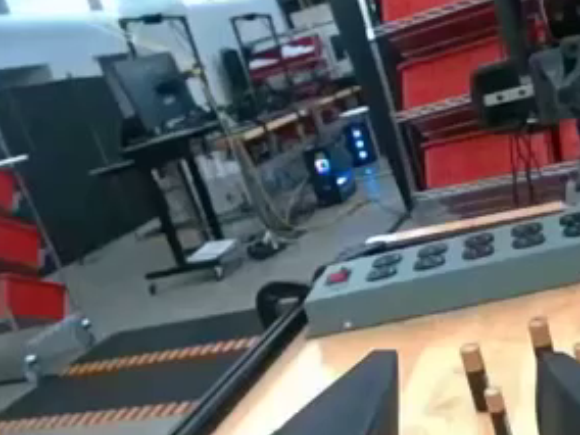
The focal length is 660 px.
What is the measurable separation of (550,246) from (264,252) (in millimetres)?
4099

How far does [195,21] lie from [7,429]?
3490mm

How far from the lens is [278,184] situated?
218.92 inches

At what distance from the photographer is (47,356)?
12.634 feet

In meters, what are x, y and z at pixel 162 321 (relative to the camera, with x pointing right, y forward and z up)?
(-0.717, 4.000, -0.608)

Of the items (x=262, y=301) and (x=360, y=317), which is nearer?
(x=360, y=317)

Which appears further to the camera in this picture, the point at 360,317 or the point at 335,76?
the point at 335,76

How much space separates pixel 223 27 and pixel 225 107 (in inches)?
30.77

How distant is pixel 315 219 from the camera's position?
526.8cm

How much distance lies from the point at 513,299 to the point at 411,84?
2.191 metres

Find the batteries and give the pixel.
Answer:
(478, 391)

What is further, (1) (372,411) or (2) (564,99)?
(2) (564,99)

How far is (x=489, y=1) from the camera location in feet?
7.855

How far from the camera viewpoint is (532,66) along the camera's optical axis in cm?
54.2

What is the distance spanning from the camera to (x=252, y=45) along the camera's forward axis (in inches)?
221.30

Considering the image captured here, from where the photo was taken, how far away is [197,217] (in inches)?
198.05

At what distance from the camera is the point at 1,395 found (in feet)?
12.073

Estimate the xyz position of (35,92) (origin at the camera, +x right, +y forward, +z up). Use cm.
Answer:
(-168.8, 497.1, 83.5)
